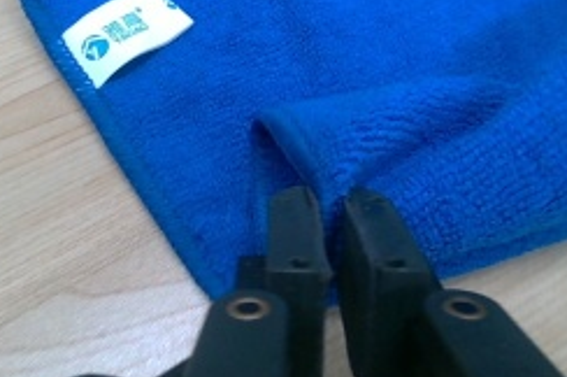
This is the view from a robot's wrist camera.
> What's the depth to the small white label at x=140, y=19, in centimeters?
15
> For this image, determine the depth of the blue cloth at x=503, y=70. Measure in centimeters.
14
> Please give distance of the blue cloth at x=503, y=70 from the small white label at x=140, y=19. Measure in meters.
0.11
